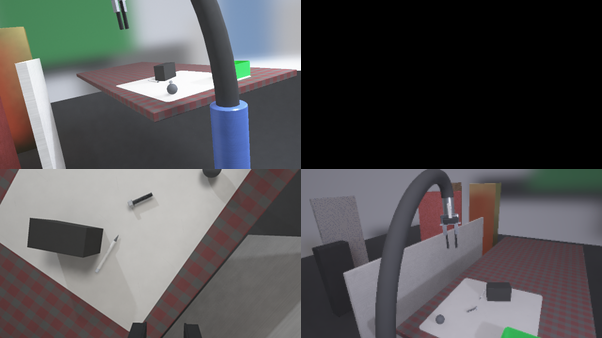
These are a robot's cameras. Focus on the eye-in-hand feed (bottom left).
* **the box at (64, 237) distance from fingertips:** 11.3 in
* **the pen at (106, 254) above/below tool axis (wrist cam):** 0.5 in up
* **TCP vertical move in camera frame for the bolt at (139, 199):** Up
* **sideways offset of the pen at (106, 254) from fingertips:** 5.5 in to the left
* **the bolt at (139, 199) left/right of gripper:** Left
